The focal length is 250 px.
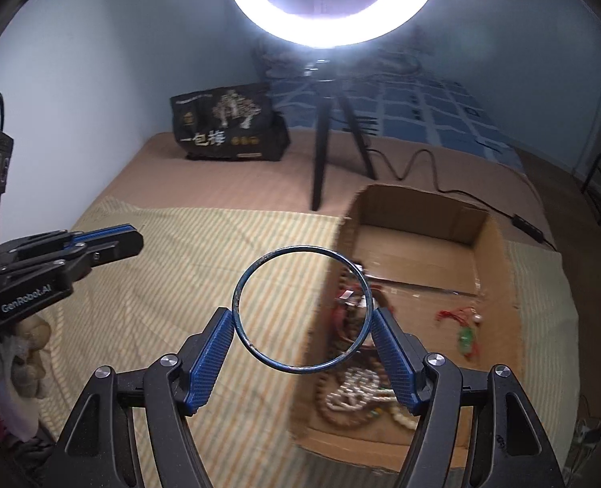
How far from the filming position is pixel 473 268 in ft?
0.780

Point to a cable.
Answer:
(499, 210)

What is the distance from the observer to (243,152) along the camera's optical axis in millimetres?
423

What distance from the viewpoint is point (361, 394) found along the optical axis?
16.8cm

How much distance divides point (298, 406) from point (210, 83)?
0.974 meters

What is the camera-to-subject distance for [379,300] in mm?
207

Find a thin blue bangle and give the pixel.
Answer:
[302,252]

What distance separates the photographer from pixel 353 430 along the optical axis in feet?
0.516

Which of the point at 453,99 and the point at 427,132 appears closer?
the point at 427,132

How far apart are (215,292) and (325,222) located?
16.0 centimetres

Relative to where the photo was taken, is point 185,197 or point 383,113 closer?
point 185,197

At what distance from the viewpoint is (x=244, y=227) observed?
324mm

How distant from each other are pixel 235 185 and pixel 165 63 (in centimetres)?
55.3

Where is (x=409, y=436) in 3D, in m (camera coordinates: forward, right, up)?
(0.144, 0.092, -0.161)

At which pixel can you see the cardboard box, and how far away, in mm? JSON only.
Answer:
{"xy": [487, 260], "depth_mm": 215}

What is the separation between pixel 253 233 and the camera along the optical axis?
315 millimetres

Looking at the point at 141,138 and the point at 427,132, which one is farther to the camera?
the point at 141,138

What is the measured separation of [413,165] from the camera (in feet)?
1.268

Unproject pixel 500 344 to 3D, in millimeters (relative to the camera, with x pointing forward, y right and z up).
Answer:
(153, 180, -90)

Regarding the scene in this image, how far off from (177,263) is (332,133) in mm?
390
